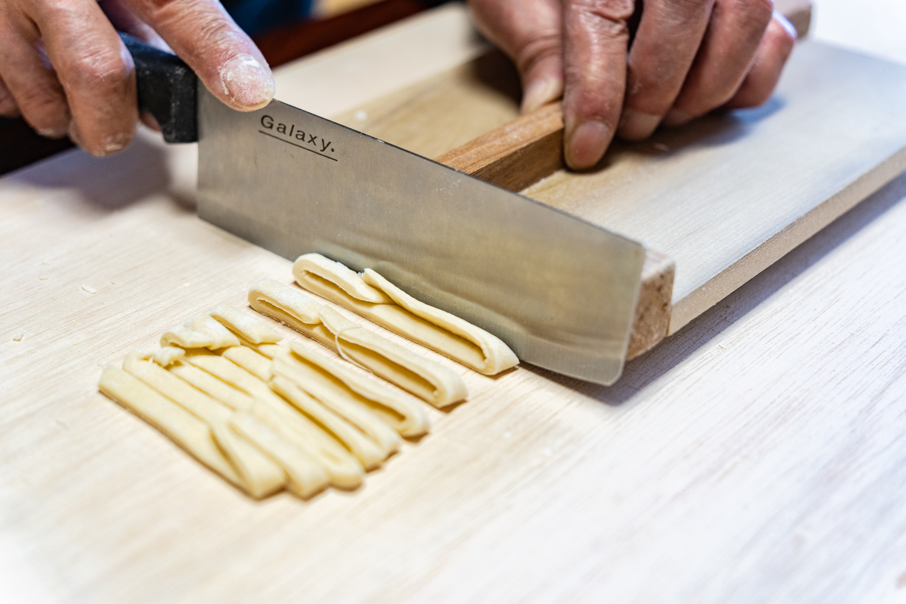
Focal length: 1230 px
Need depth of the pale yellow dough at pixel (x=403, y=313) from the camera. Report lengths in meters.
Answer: 0.396m
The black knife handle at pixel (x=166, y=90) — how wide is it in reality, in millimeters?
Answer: 22mm
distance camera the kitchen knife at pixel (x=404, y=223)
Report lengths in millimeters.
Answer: 394mm
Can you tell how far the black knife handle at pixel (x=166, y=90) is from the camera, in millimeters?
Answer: 435mm
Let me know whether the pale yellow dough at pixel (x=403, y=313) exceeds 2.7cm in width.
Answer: no
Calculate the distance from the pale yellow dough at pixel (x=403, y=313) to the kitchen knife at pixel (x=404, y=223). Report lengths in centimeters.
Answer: 2.9cm
